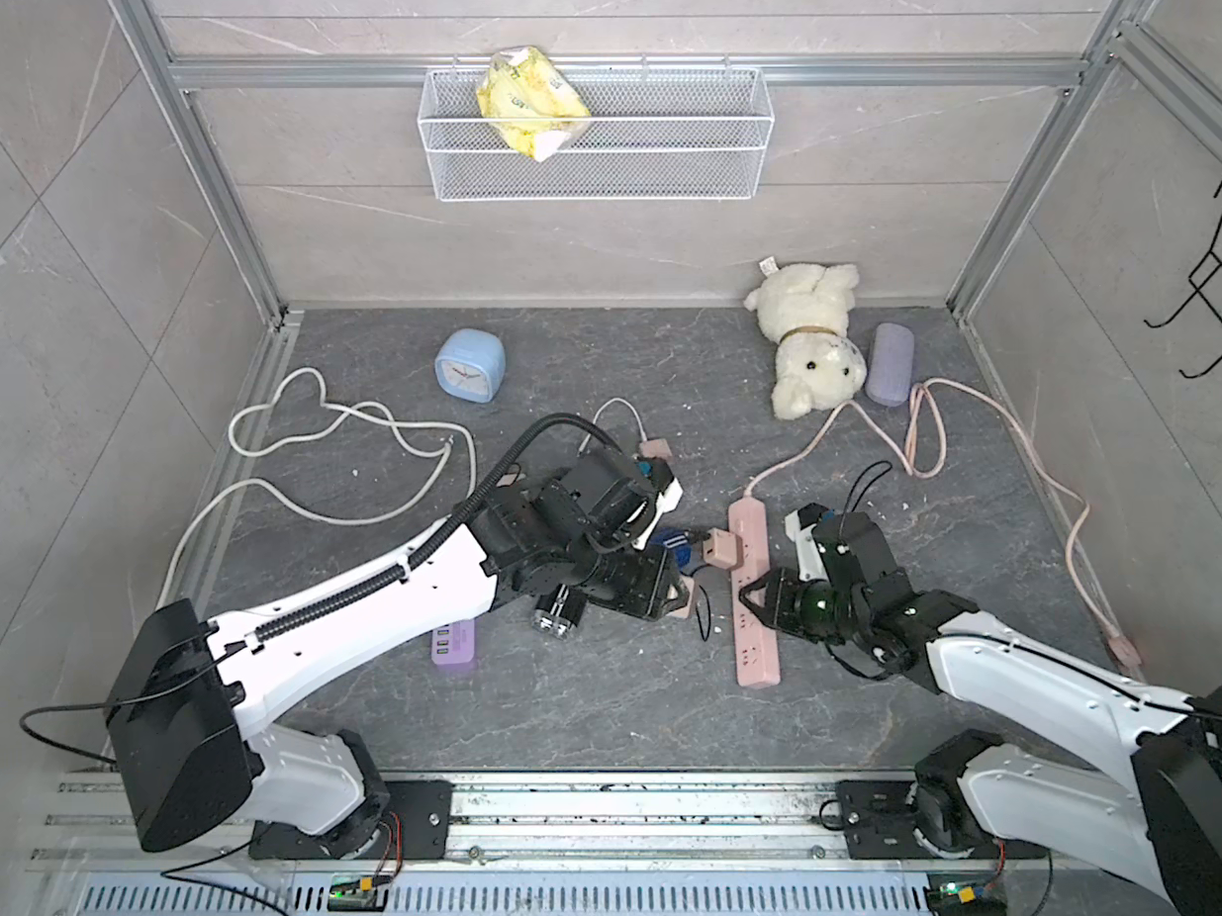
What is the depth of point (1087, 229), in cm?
98.4
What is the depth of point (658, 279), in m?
1.22
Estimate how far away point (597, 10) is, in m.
0.89
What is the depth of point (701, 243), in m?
1.19
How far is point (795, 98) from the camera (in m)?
0.99
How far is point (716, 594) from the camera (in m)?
0.91
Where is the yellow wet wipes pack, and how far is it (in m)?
(523, 91), 0.882 m
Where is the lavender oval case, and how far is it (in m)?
(891, 379), 1.093 m
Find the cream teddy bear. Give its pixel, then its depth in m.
(818, 362), 1.049 m
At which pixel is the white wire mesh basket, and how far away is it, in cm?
(650, 137), 90.8 cm
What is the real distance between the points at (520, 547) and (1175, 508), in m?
0.81
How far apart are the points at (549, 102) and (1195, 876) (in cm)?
87.8
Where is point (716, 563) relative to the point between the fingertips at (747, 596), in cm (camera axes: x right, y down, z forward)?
-3.6, -3.9, 0.9
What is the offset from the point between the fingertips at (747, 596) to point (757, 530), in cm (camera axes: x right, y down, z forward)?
2.2, -7.2, 4.0
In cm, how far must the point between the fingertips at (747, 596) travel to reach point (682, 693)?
13.8
